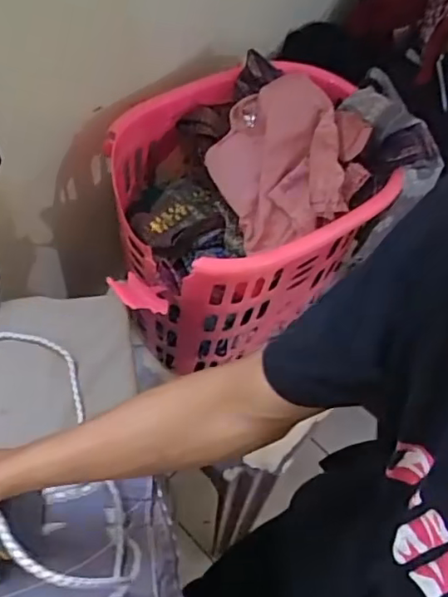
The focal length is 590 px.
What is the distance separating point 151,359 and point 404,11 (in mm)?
825

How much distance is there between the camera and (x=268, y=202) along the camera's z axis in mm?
874

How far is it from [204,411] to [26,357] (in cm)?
36.8

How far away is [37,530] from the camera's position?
1.974 ft

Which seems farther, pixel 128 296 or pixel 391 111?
pixel 391 111

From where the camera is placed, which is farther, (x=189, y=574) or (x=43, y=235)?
(x=189, y=574)

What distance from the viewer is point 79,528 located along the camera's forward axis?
24.13 inches

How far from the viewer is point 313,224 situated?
839 millimetres

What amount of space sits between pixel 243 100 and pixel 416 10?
46.0cm

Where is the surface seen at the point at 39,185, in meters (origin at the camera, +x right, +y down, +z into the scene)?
(-0.305, -0.187, 0.957)

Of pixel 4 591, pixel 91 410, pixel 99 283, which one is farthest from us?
pixel 99 283

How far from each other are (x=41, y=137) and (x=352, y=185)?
1.556 ft

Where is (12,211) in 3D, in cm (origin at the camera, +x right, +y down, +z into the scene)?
(-35.1, -14.5, 96.1)

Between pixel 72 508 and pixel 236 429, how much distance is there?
276 millimetres

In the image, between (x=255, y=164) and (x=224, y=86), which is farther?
(x=224, y=86)

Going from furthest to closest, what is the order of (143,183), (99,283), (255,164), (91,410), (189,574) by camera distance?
(189,574)
(99,283)
(143,183)
(255,164)
(91,410)

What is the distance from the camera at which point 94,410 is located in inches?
29.90

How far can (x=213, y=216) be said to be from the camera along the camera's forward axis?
0.937 meters

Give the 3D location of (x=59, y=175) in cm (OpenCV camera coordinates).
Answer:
(-27.4, -20.4, 96.3)

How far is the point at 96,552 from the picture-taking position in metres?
0.603

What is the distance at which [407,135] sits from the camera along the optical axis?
88.8cm

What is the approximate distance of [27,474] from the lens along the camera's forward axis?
477 millimetres

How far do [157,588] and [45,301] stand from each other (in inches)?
14.48
